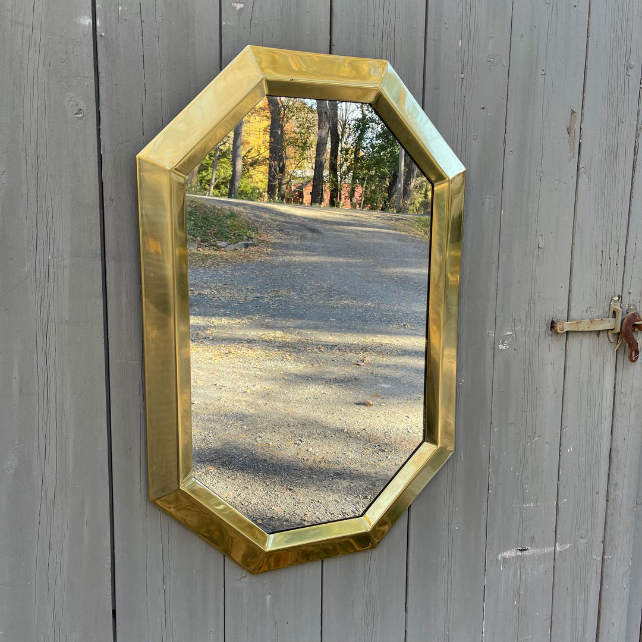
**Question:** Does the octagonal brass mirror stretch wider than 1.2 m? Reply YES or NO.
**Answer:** NO.

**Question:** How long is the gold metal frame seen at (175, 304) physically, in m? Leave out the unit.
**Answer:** 0.88

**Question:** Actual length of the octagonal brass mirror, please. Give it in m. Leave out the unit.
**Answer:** 0.88

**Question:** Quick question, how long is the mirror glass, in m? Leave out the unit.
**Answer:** 0.73

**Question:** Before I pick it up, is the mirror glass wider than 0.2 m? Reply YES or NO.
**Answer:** YES.

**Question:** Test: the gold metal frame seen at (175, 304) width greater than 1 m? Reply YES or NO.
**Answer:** NO.

